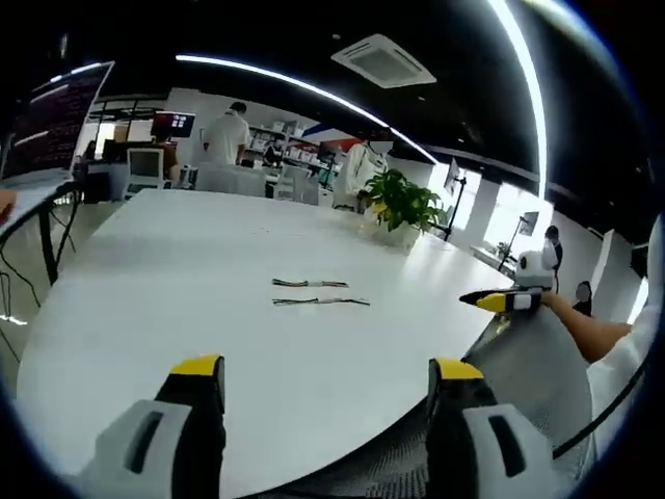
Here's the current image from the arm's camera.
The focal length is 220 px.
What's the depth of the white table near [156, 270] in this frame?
Approx. 0.290 m
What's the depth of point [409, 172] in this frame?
Approx. 5.924 m
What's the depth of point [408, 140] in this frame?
Approx. 4.749 m
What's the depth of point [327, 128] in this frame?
Approx. 5.486 m
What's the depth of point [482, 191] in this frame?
Approx. 4.446 m
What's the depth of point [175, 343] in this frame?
Approx. 0.190 m
